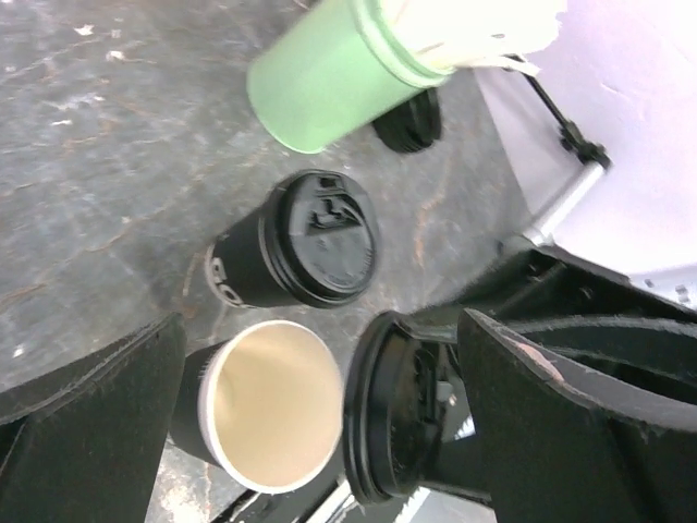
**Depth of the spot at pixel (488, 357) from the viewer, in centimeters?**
~12.1 centimeters.

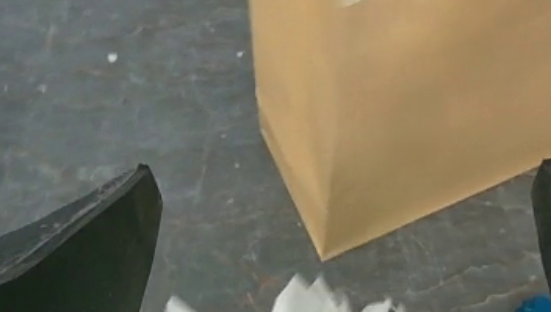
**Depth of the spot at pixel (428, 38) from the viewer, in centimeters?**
~25.8 centimeters.

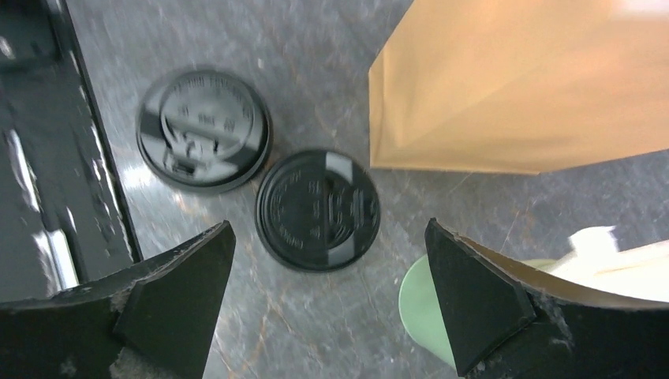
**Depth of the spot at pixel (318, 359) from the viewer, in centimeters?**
~33.5 centimeters.

